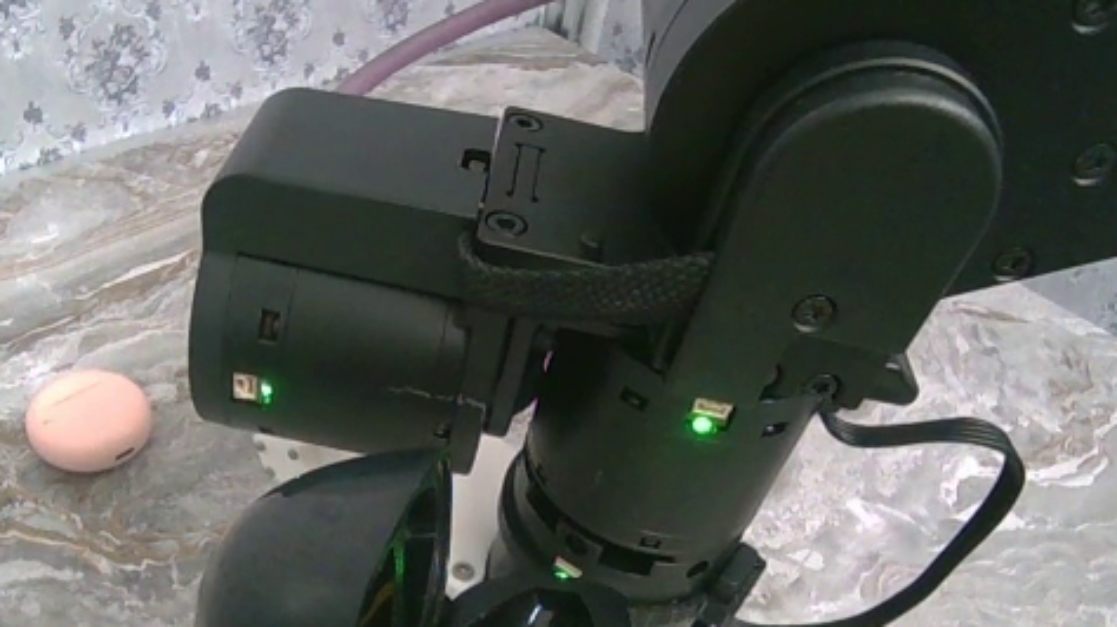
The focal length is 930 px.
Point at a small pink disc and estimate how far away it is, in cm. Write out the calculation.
Position in the image: (88, 418)
Edges: (27, 421), (149, 421)
Span in the image = 149 - 27 = 122 px
Actual span ~ 4.8 cm
Distance from the camera = focal length * actual span / span in the image = 930 * 4.8 / 122 = 36.6 cm
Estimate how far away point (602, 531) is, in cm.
20.1
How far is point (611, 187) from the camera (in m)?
0.174
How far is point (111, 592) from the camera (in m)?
0.349
